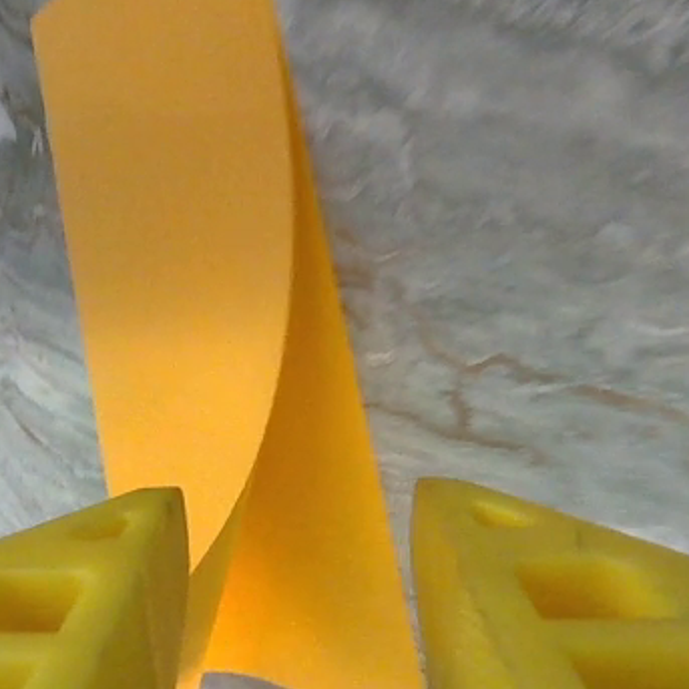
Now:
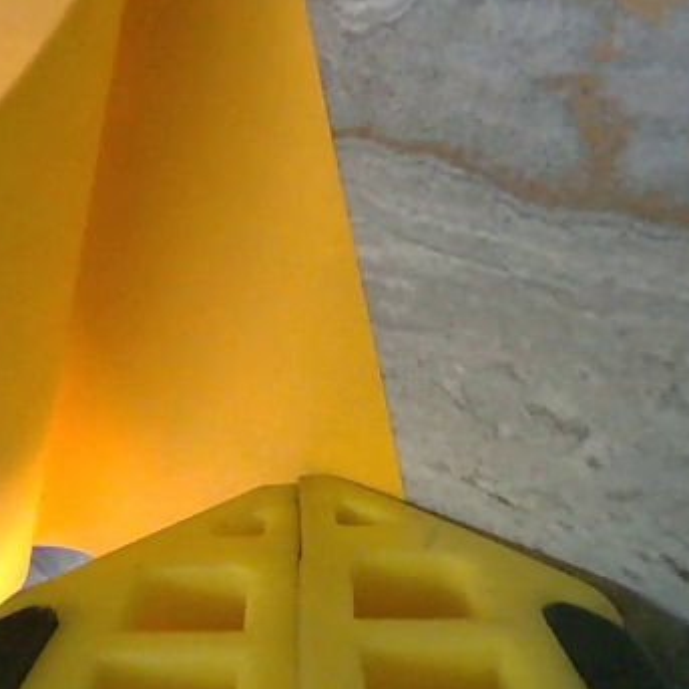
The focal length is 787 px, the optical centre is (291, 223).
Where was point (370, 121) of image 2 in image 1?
[379, 401]
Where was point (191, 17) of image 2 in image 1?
[301, 350]
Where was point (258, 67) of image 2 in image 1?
[331, 375]
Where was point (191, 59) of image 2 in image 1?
[301, 368]
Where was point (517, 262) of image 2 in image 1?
[439, 461]
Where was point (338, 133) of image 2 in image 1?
[366, 405]
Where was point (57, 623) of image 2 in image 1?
on the gripper
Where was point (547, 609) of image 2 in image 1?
on the gripper
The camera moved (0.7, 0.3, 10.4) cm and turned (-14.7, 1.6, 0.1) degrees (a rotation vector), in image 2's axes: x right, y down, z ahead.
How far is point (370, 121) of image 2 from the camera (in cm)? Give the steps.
In image 1: (379, 401)
Lens distortion: small
Without the rotation = (379, 401) rotated by (14.7, -1.6, -0.1) degrees = (355, 196)
Disparity in y = 196 - 121 = 75 px
Pixels from centre = 196 - 223 = -27 px
Depth = (focal length * move down - pixels from centre * move ahead) / disparity = (787 * 0.3 - (-27) * 10.4) / 75 = (236.1 - (-280.8)) / 75 = 516.9 / 75 = 6.9 cm
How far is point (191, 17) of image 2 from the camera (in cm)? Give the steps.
In image 1: (301, 350)
Lens distortion: small
Without the rotation = (301, 350) rotated by (14.7, -1.6, -0.1) degrees = (279, 147)
Disparity in y = 147 - 17 = 130 px
Pixels from centre = 147 - 223 = -76 px
Depth = (focal length * move down - pixels from centre * move ahead) / disparity = (787 * 0.3 - (-76) * 10.4) / 130 = (236.1 - (-790.4)) / 130 = 1026.5 / 130 = 7.9 cm
